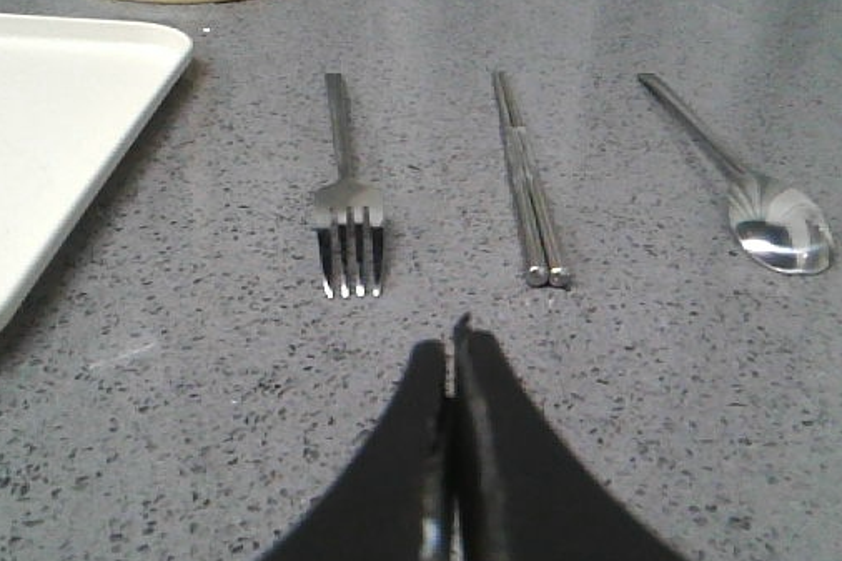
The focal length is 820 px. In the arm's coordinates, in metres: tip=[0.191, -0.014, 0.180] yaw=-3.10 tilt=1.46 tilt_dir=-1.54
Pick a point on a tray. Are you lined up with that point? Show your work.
Tray: at (34, 105)
Going straight down, the gripper lands: below the image
Error right in the image ≈ -0.177 m
Error up in the image ≈ 0.241 m
Image right, in the arm's axes = (cos(yaw), sin(yaw)) = (cos(-3.10), sin(-3.10)) = (-0.999, -0.042)
Image up, in the arm's axes = (-sin(yaw), cos(yaw)) = (0.042, -0.999)
Move = error right × image right + error up × image up = -0.177 × (-0.999, -0.042) + 0.241 × (0.042, -0.999) = (0.187, -0.233) m
Goal = tip + move = (0.191, -0.014) + (0.187, -0.233) = (0.378, -0.247) m
Length of the move = √(0.187² + (-0.233)²) = 0.299 m
Lined up (within 0.02 m)? 0.299 ≥ 0.02, so no
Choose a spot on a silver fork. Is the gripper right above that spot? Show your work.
Silver fork: at (348, 208)
Going straight down, the gripper lands: below the image
Error right in the image ≈ -0.033 m
Error up in the image ≈ 0.161 m
Image right, in the arm's axes = (cos(yaw), sin(yaw)) = (cos(-3.10), sin(-3.10)) = (-0.999, -0.042)
Image up, in the arm's axes = (-sin(yaw), cos(yaw)) = (0.042, -0.999)
Move = error right × image right + error up × image up = -0.033 × (-0.999, -0.042) + 0.161 × (0.042, -0.999) = (0.040, -0.159) m
Goal = tip + move = (0.191, -0.014) + (0.040, -0.159) = (0.231, -0.173) m
Length of the move = √(0.040² + (-0.159)²) = 0.164 m
Lined up (within 0.02 m)? 0.164 ≥ 0.02, so no
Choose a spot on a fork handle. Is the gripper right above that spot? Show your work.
Fork handle: at (336, 89)
Going straight down, the gripper lands: below the image
Error right in the image ≈ -0.051 m
Error up in the image ≈ 0.279 m
Image right, in the arm's axes = (cos(yaw), sin(yaw)) = (cos(-3.10), sin(-3.10)) = (-0.999, -0.042)
Image up, in the arm's axes = (-sin(yaw), cos(yaw)) = (0.042, -0.999)
Move = error right × image right + error up × image up = -0.051 × (-0.999, -0.042) + 0.279 × (0.042, -0.999) = (0.063, -0.277) m
Goal = tip + move = (0.191, -0.014) + (0.063, -0.277) = (0.254, -0.291) m
Length of the move = √(0.063² + (-0.277)²) = 0.284 m
Lined up (within 0.02 m)? 0.284 ≥ 0.02, so no
